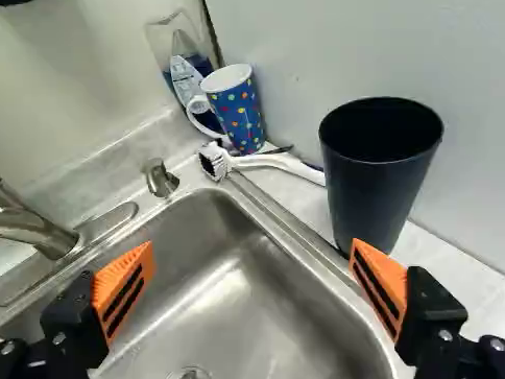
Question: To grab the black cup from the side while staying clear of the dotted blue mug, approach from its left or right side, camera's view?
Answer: right

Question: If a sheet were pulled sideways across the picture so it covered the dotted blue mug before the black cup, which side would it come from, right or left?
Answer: left

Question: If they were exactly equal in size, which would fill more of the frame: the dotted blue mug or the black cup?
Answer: the black cup

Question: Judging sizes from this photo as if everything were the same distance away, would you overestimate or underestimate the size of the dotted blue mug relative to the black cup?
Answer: underestimate

